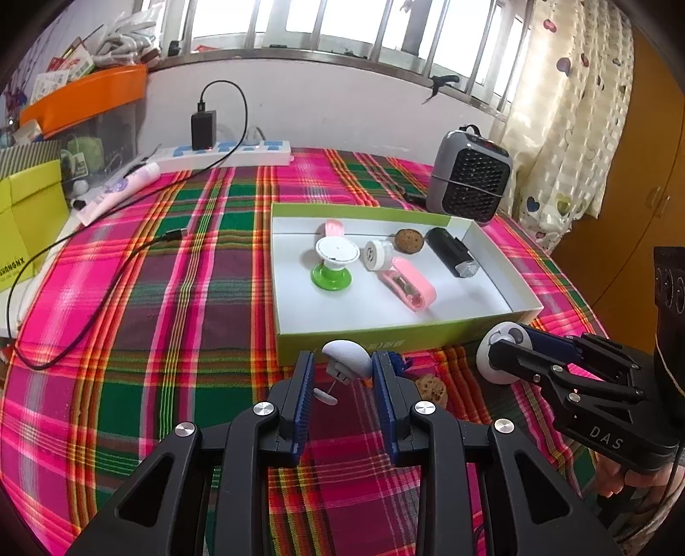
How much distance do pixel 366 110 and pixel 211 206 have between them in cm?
44.3

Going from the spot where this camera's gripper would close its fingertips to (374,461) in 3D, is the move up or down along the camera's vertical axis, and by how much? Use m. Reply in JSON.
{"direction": "down", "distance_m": 0.063}

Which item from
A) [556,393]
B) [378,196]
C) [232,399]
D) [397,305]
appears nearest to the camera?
[556,393]

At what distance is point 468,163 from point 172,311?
0.360 m

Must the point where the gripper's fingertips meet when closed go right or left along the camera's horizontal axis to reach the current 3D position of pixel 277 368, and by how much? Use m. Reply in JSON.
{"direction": "left", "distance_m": 0.041}

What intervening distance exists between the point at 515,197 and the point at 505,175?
1.694 feet

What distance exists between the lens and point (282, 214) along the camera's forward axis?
23.7cm

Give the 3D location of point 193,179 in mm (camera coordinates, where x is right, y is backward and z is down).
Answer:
(-220, -320, -164)

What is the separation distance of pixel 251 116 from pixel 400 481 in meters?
0.635

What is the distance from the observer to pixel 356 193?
0.355m

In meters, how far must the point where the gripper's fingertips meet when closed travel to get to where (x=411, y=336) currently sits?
0.055

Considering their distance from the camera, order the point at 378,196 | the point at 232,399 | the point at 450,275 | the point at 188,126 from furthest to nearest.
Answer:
the point at 188,126 > the point at 378,196 > the point at 450,275 > the point at 232,399

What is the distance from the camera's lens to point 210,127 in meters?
0.326

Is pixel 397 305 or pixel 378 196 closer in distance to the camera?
pixel 397 305

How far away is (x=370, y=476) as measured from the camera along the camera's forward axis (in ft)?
0.396

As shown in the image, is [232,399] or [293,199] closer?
[232,399]

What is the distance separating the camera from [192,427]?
0.202ft

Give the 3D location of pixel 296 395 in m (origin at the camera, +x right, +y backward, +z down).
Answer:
(-0.016, -0.084, 0.036)

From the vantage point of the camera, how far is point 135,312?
0.160 metres

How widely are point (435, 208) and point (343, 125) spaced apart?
34.9 centimetres

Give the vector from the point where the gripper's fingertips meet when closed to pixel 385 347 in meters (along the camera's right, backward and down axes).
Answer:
(0.028, -0.035, 0.002)

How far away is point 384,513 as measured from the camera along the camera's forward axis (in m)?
0.105

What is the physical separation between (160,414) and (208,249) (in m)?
0.153

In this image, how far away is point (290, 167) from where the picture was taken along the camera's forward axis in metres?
0.394

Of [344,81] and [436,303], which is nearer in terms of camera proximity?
[436,303]

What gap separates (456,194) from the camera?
31.1cm

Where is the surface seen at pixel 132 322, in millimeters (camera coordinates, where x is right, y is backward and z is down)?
(-160, -154, 25)
